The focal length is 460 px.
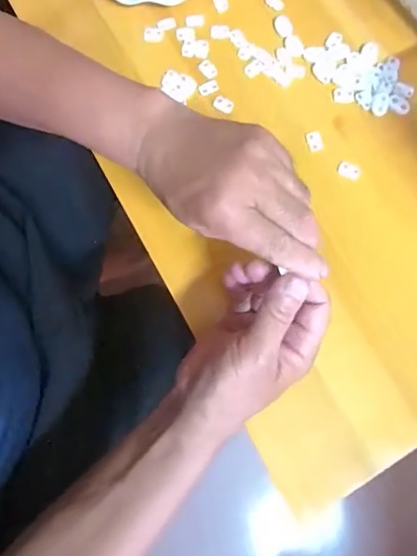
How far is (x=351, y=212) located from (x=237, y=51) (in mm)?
189

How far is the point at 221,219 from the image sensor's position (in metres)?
0.264

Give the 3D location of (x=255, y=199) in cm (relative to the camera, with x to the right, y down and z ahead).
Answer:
(2.7, -5.1, 26.4)

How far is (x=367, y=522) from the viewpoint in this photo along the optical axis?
96.0cm

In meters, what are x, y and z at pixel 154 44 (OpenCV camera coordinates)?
(-0.054, -0.238, 0.413)

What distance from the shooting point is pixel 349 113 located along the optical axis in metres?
0.413

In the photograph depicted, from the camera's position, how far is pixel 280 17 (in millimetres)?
414

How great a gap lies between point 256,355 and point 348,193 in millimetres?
193

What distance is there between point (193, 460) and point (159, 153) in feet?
0.654

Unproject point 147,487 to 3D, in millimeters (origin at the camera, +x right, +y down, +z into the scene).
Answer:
(-41, 127, 327)

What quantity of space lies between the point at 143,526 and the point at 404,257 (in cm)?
28.9

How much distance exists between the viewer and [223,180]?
0.846ft

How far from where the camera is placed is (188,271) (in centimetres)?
39.7

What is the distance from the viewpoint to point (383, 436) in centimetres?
39.4

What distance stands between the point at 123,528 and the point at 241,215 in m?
0.215

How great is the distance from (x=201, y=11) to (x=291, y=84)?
11.8 cm

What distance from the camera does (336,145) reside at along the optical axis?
41.2cm

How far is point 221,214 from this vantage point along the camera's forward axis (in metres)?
0.263
